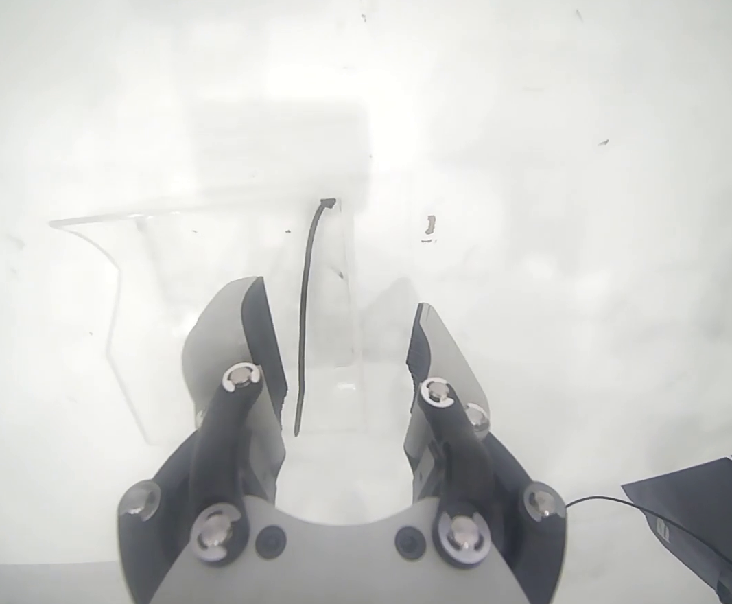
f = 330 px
Seen from the camera, of the spot at (597, 272) and the spot at (243, 486) the further one is the spot at (597, 272).
Seen from the camera, of the spot at (535, 123) and the spot at (325, 373) the further one is the spot at (325, 373).
The 3D distance between the spot at (344, 276) and the spot at (243, 486) comes to 10 cm.
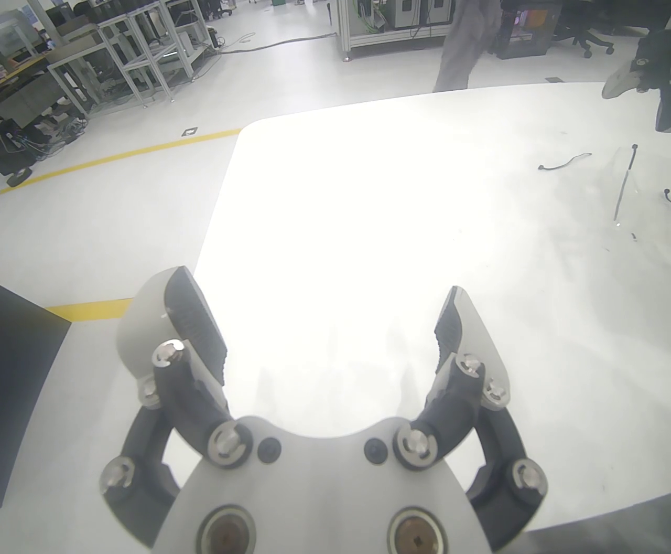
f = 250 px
Seen from the camera, of the spot at (96, 62) and the spot at (507, 141) the further one is the spot at (96, 62).
Seen from the camera, of the spot at (432, 351) and the spot at (525, 17) the further one is the spot at (525, 17).
The 3D distance between the spot at (69, 174) and the spot at (129, 68) comes to 132 cm.
